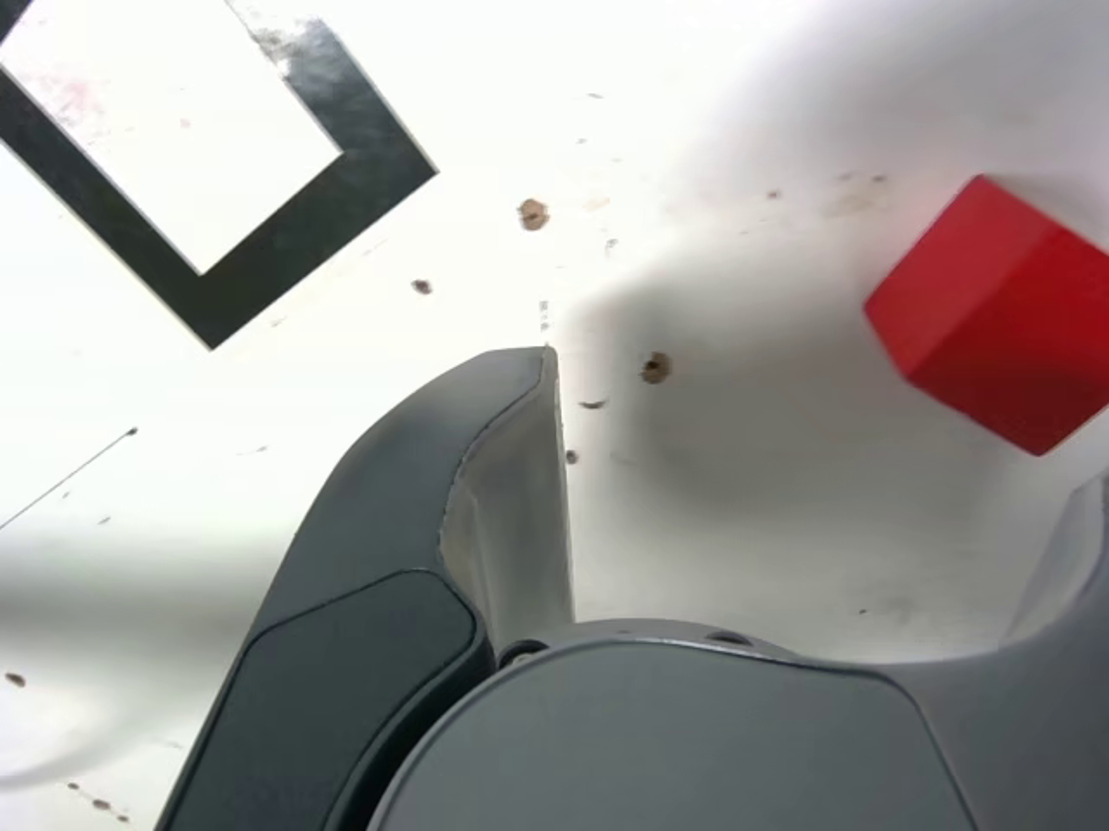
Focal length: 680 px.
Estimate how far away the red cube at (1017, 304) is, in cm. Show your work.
True size ~ 4.1 cm
Opposite edges: (953, 407), (1066, 227)
Size in the image = sqrt((1066 - 953)**2 + (407 - 227)**2) = 213 px
Depth = focal length * true size / size in the image = 680 * 4.1 / 213 = 13.1 cm
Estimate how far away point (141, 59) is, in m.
0.169
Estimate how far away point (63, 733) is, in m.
0.358
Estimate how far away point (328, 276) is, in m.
0.195
